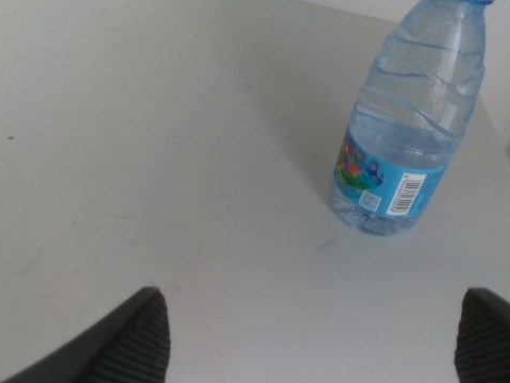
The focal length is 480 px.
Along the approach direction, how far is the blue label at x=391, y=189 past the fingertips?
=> approx. 0.158 m
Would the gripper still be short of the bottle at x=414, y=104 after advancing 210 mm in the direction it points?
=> no
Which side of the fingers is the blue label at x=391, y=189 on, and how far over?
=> 0.050 m to the right
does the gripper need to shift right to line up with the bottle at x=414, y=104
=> yes
